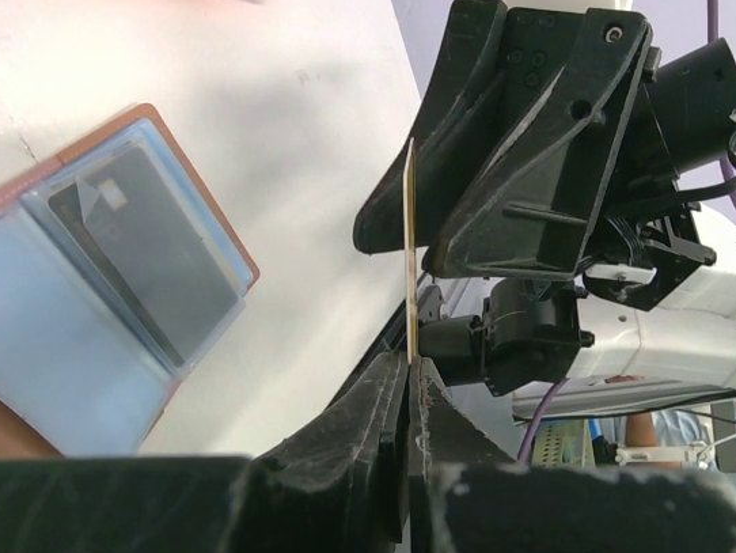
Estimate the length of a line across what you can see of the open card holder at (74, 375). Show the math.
True size ≈ 10.3 cm
Opposite edges: (22, 174), (168, 400)
Size in the image = sqrt((168 - 22)^2 + (400 - 174)^2) = 269 px
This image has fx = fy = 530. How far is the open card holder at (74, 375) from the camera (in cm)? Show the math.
Distance = focal length * true size / size in the image = 530 * 10.3 / 269 = 20.3 cm
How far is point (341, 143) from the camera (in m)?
0.44
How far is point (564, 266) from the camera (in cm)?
21.5
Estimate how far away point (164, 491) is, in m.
0.03
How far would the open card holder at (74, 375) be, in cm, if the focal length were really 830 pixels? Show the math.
Distance = focal length * true size / size in the image = 830 * 10.3 / 269 = 31.8 cm
